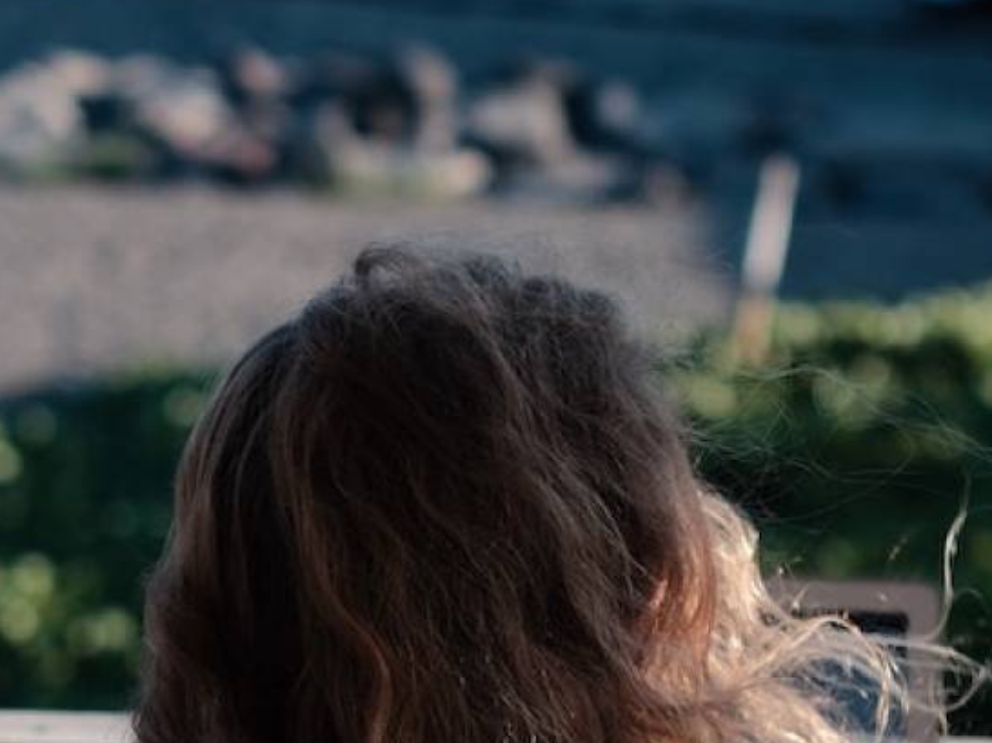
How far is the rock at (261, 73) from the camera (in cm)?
1236.7
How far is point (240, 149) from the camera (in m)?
11.148
